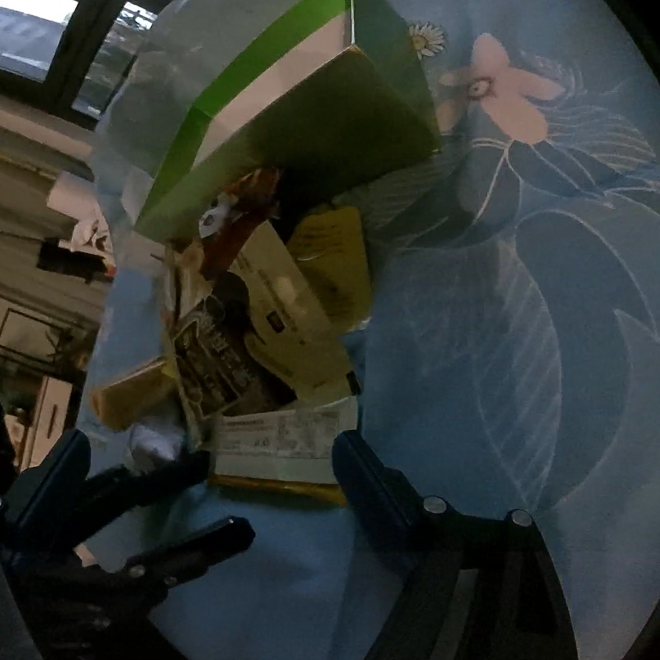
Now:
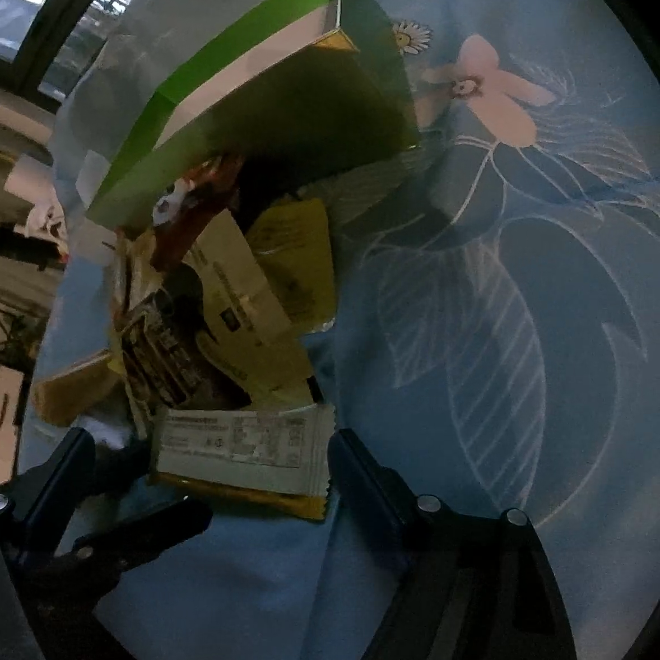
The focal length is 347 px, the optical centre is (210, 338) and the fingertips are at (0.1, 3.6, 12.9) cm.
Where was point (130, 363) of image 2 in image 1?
[183, 367]
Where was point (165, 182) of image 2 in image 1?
[208, 197]
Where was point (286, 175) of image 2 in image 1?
[321, 185]
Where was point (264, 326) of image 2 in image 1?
[307, 327]
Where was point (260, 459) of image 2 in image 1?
[300, 453]
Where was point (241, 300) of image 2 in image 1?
[284, 303]
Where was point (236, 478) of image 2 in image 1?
[280, 473]
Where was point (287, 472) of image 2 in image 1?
[324, 462]
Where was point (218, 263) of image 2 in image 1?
[262, 270]
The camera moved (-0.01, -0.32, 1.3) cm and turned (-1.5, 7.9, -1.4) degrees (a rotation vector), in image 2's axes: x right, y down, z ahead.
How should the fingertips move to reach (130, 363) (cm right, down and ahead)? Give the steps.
Same point in image 1: (183, 367)
Lens distortion: small
With the camera's turn undone = (183, 367) rotated by (1.5, -7.9, 1.4) degrees = (134, 357)
Parallax in y = 357 - 363 = -6 px, too small to triangulate
Depth by eye ≈ 19.5 cm
Right of the camera = (x - centre x) * depth / focal length = (130 - 210) * 19.5 / 347 = -4.5 cm
Down from the camera = (y - centre y) * depth / focal length = (363 - 338) * 19.5 / 347 = 1.4 cm
Offset = (right, down, depth) - fingertips = (-4.5, 1.4, 19.5) - (0.1, 3.6, 12.9) = (-4.6, -2.2, 6.6) cm
Between the fingers? no
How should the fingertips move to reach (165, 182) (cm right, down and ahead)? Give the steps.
Same point in image 1: (208, 197)
Lens distortion: small
With the camera's turn undone = (208, 197) rotated by (1.5, -7.9, 1.4) degrees = (163, 184)
Parallax in x = 163 - 165 = -2 px, too small to triangulate
Depth by eye ≈ 21.0 cm
Right of the camera ≈ -3.0 cm
Down from the camera ≈ -10.2 cm
Offset = (right, down, depth) - fingertips = (-3.0, -10.2, 21.0) - (0.1, 3.6, 12.9) = (-3.1, -13.8, 8.1) cm
Between the fingers? no
